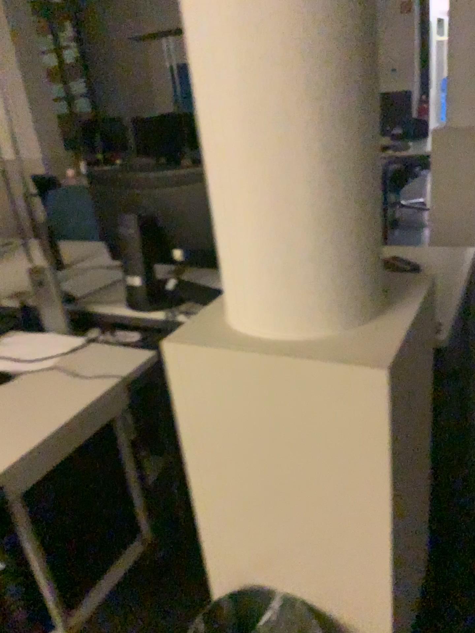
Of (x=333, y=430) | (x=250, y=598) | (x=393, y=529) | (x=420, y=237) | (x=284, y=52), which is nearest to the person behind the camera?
(x=284, y=52)

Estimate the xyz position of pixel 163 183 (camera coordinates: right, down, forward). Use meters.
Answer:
(-0.24, -0.42, 1.77)

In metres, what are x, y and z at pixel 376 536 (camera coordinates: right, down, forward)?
(0.28, 0.45, 1.06)

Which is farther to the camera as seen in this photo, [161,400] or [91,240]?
[91,240]

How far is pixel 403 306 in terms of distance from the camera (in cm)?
111

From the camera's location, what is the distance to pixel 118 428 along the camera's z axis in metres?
1.55

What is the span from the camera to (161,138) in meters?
4.90

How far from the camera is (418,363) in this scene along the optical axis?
118 centimetres

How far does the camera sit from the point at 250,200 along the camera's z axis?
0.96 meters

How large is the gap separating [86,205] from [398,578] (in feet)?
7.61

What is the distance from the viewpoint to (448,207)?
12.3ft

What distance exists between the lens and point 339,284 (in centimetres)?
101

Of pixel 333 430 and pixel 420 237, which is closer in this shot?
pixel 333 430

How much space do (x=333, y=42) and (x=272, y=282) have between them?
42cm

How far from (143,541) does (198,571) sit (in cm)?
22

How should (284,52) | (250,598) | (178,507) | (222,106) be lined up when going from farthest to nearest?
(178,507) > (250,598) > (222,106) > (284,52)

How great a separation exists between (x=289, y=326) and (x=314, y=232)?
0.19m

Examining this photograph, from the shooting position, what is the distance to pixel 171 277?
6.27 feet

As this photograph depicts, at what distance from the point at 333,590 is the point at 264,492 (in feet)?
0.92

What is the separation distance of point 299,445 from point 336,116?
62cm

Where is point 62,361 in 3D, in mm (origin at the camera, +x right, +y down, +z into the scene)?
(-529, 156, 1616)

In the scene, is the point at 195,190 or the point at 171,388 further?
the point at 195,190

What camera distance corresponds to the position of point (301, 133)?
89 cm
